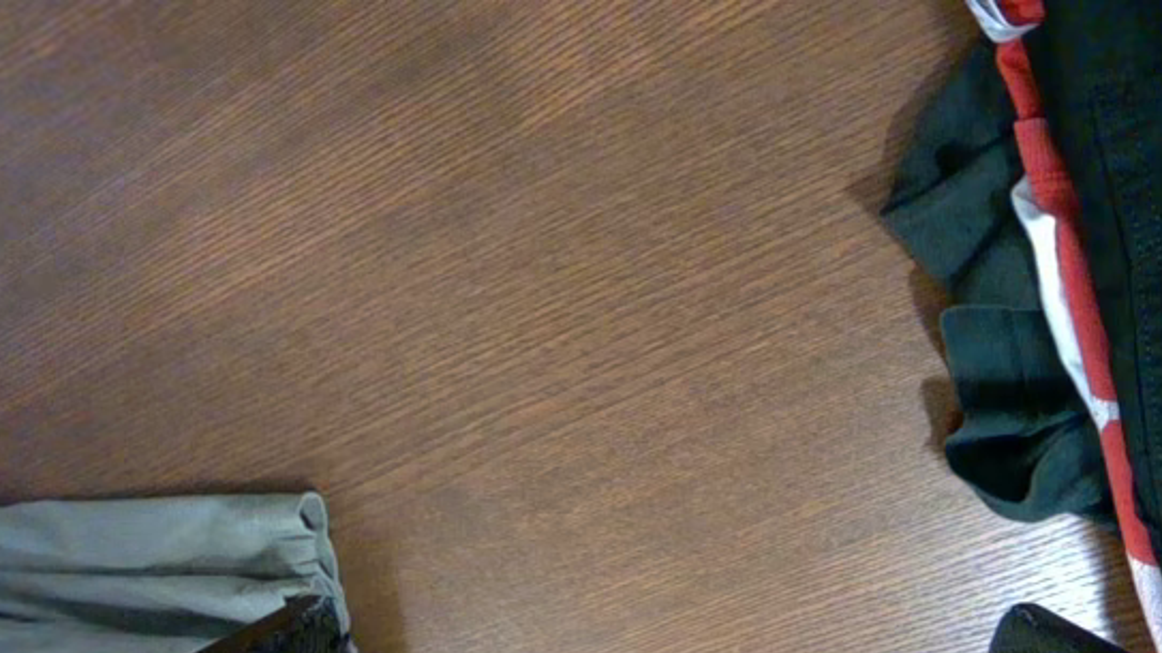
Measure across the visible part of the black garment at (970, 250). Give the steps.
Physical size ≈ 14.5 cm
Edge pixels: (932, 104), (1039, 516)
Apparent size = √((1039 - 932)² + (516 - 104)²) = 426 px
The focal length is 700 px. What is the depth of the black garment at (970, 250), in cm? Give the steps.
Depth = focal length × physical size / apparent size = 700 × 14.5 / 426 = 23.8 cm
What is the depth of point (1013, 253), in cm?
22.9
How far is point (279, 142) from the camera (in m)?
0.267
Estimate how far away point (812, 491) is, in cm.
26.3
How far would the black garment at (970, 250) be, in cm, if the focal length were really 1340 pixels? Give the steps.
Depth = focal length × physical size / apparent size = 1340 × 14.5 / 426 = 45.6 cm
